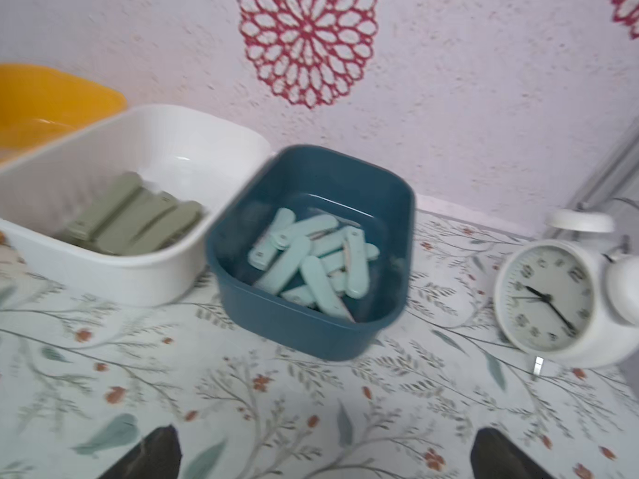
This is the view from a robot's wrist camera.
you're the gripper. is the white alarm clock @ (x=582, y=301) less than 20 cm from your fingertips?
No

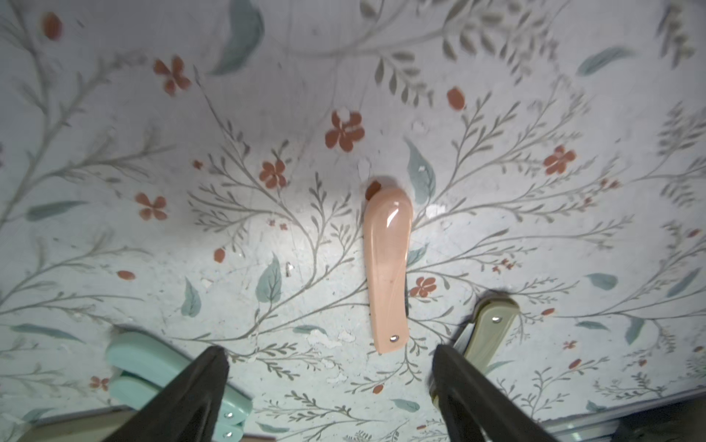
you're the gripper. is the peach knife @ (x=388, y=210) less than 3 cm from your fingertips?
No

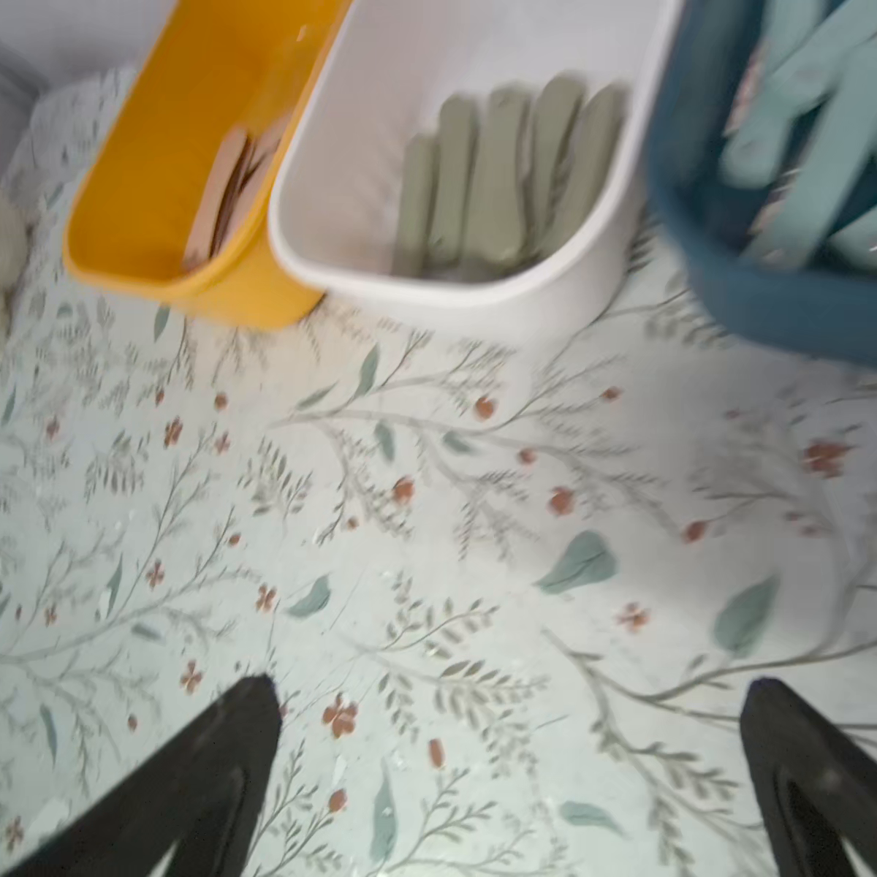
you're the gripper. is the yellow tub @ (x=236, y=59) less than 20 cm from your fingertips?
No

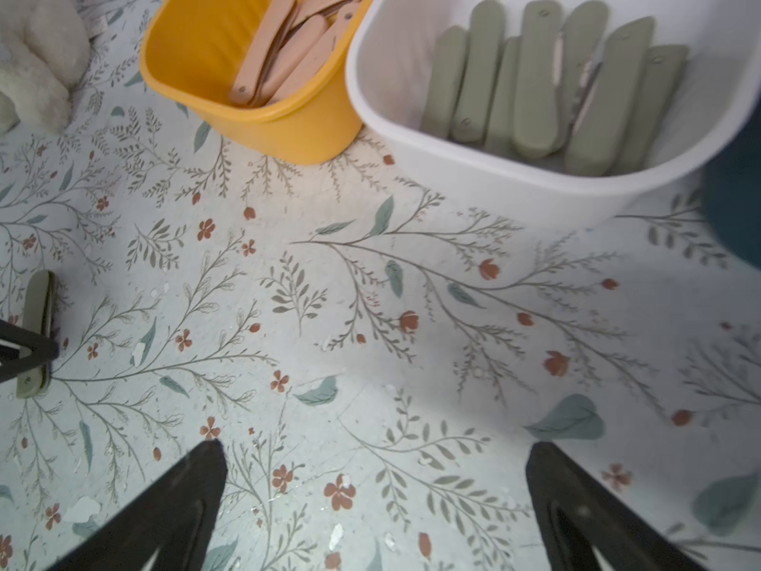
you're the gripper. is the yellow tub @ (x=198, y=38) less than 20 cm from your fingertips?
No

